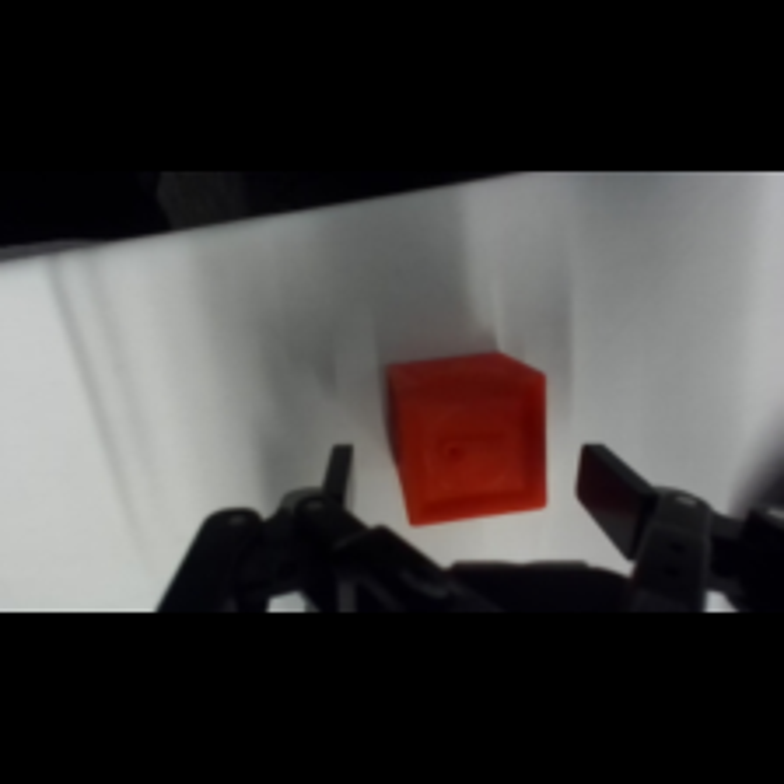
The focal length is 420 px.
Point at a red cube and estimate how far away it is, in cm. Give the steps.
Pixel: (467, 439)
Opposite edges: (393, 445), (543, 428)
Apparent size = √((543 − 393)² + (445 − 428)²) = 151 px
Real size ≈ 5.7 cm
Distance = focal length × real size ÷ apparent size = 420 × 5.7 ÷ 151 = 15.9 cm
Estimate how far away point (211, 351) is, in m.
0.194
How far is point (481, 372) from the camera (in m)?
0.175
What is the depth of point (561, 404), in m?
0.208
